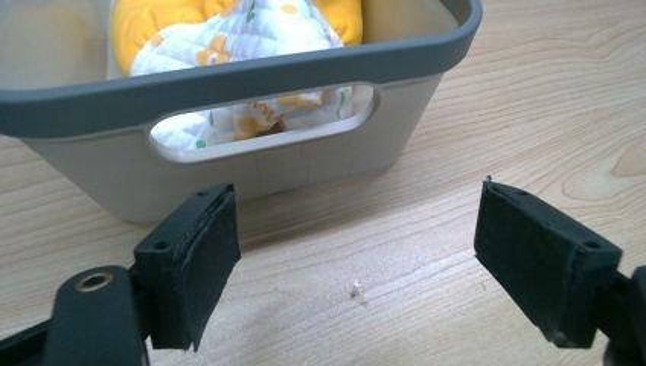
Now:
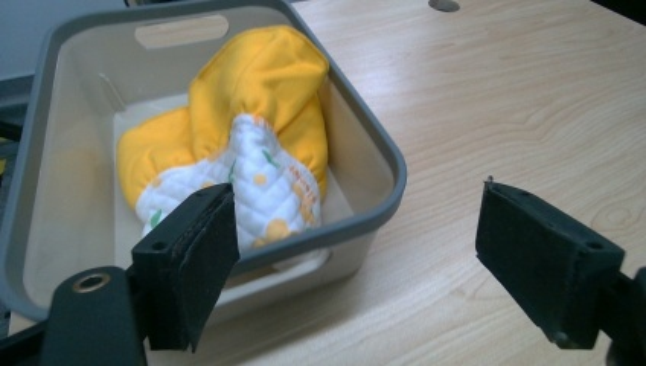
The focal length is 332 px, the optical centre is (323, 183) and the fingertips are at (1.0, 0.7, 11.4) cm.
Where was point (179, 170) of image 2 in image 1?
[184, 27]
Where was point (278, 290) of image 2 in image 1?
[298, 167]
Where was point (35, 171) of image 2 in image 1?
out of view
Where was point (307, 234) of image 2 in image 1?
[346, 50]
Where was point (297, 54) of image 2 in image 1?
out of view
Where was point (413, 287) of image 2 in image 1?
[459, 189]
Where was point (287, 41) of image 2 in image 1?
out of view
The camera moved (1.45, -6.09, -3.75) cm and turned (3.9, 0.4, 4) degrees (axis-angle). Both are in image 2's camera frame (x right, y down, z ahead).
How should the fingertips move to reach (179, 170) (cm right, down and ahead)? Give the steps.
Same point in image 1: (184, 27)
Lens distortion: small
Corrected for the turn = (184, 27) rotated by (-3.9, -0.4, -4) degrees = (176, 63)
Disparity in y = 63 − 170 = -107 px
Pixels from centre = 63 − 183 = -120 px
Depth = (focal length × move down − pixels from centre × move ahead) ÷ disparity = (332 × (-6.09) − (-120) × (-3.75)) ÷ (-107) = (-2021.88 − 450) ÷ (-107) = -2471.88 ÷ (-107) = 23.1 cm
Right of the camera = (x − centre x) × depth ÷ focal length = (179 − 323) × 23.1 ÷ 332 = -10.0 cm
Down from the camera = (y − centre y) × depth ÷ focal length = (170 − 183) × 23.1 ÷ 332 = -0.9 cm
From the fingertips = (right, down, depth) − fingertips = (-10.0, -0.9, 23.1) − (1.0, 0.7, 11.4) = (-11.0, -1.6, 11.7) cm
Is that point where the fingertips would close? no
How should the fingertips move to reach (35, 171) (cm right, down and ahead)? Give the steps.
Same point in image 1: out of view, so can't triangulate
Estimated depth ≈ 17.6 cm
Right of the camera = (x − centre x) × depth ÷ focal length = (35 − 323) × 17.6 ÷ 332 = -15.3 cm
Down from the camera = (y − centre y) × depth ÷ focal length = (171 − 183) × 17.6 ÷ 332 = -0.6 cm
From the fingertips = (right, down, depth) − fingertips = (-15.3, -0.6, 17.6) − (1.0, 0.7, 11.4) = (-16.3, -1.3, 6.2) cm
Is that point where the fingertips would close? no
